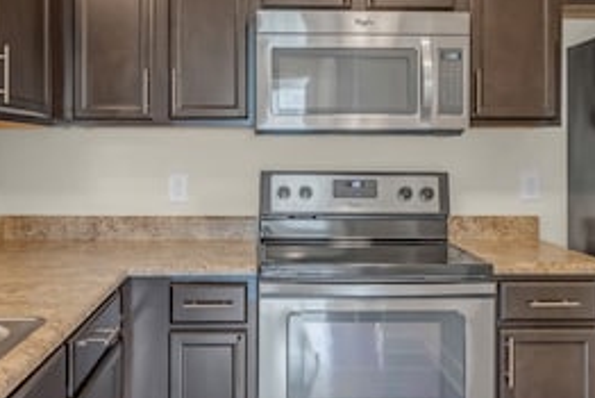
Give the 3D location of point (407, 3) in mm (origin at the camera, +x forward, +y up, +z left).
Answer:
(2855, 760, -425)

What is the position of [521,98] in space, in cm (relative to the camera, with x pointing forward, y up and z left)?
(288, 39, -86)

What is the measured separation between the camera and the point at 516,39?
2.87 metres

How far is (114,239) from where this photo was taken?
3.13m

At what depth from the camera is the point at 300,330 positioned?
248 cm

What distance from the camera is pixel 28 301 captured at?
1.87 m

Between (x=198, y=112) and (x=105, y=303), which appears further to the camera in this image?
(x=198, y=112)

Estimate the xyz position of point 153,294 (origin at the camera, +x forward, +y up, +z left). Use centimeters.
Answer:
(252, -32, 49)

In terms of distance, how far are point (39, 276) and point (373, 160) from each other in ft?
4.86

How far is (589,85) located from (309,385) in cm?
158

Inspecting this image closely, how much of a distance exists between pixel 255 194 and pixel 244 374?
869 mm

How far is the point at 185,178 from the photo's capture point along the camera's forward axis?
315 centimetres

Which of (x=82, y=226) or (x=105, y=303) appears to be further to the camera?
(x=82, y=226)

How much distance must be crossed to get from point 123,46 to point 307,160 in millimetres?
891

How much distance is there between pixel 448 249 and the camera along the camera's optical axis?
2916mm

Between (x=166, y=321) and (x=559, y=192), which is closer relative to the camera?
(x=166, y=321)

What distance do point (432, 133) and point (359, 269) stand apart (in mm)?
759

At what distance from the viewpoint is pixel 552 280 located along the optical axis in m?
2.59

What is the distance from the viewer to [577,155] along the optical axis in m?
3.06

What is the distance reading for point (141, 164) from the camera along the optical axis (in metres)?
3.15

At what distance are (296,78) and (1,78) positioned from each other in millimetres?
1050
